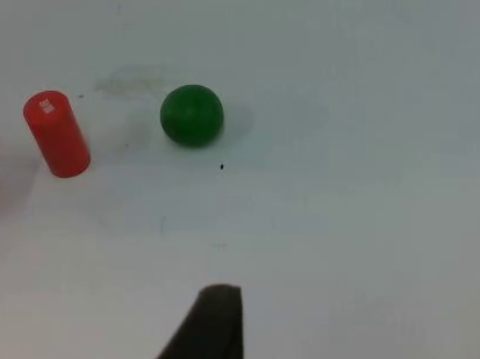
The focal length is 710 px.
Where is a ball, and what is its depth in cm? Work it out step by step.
Pixel: (192, 113)
Edge pixels: (160, 116), (223, 116)
Size in the image = 223 - 160 = 63 px
Real size ~ 4.3 cm
Distance from the camera = focal length * real size / size in the image = 710 * 4.3 / 63 = 48.5 cm
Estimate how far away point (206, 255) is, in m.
0.442
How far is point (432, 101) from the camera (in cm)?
51.9
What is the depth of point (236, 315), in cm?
10.2
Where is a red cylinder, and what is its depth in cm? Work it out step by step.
Pixel: (47, 110)
Edge pixels: (37, 142), (78, 125)
Size in the image = sqrt((78 - 37)**2 + (142 - 125)**2) = 44 px
Real size ~ 2.7 cm
Distance from the camera = focal length * real size / size in the image = 710 * 2.7 / 44 = 43.6 cm
